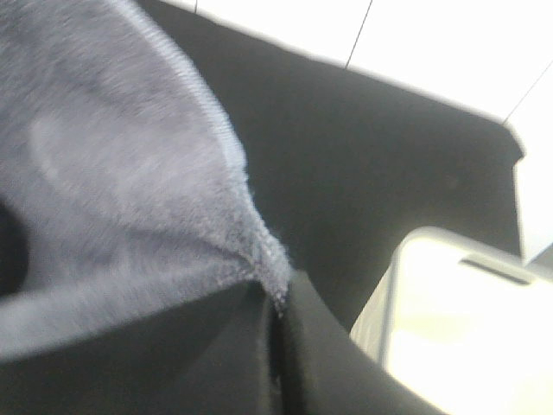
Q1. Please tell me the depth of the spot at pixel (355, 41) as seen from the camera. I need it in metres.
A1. around 1.079 meters

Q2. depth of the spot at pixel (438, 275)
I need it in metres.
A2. around 0.536 meters

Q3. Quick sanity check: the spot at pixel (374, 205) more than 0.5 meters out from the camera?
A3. yes

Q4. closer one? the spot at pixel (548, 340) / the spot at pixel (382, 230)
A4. the spot at pixel (548, 340)

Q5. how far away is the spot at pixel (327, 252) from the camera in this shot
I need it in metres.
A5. around 0.705 meters

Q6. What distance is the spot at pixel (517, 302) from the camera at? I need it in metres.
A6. around 0.548 meters

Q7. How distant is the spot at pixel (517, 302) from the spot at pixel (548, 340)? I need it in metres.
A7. around 0.090 meters

